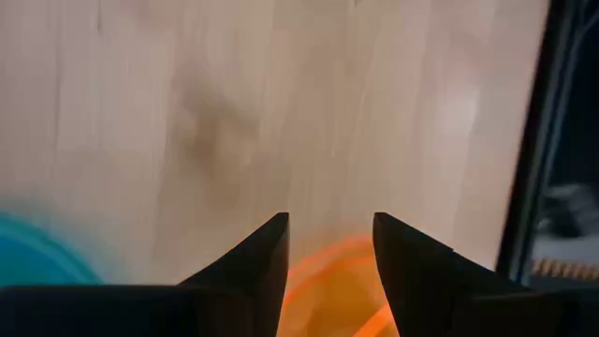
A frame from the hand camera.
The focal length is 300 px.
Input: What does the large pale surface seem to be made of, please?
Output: Wood, or a wood-look material
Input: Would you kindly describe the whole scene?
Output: A blurry view looks down at a light, wood-like surface, with two dark gripper fingers at the bottom. Between and behind the fingers is a curved orange-rimmed object, and a rounded teal object is partly visible at the lower left. Along the right is a dark area with a black edge, holding a greyish item and a tan, ridged strip.
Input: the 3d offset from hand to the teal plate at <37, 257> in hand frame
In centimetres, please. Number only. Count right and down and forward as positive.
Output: -13.6, 3.2, 2.3
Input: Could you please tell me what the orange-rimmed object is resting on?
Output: The pale tabletop
